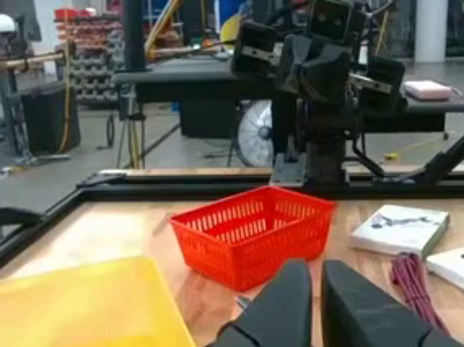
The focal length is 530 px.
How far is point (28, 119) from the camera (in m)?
3.548
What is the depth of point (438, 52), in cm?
383.2
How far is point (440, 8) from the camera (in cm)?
373.3
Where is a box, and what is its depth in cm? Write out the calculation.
Location: (401, 228)
Edge pixels: (360, 226), (442, 234)
Apparent span = √((442 − 360)² + (234 − 226)²) = 82 px
True span ≈ 9.5 cm
Depth = focal length × true span ÷ apparent span = 530 × 9.5 ÷ 82 = 61.4 cm
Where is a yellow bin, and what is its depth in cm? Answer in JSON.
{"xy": [72, 329], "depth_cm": 41.4}
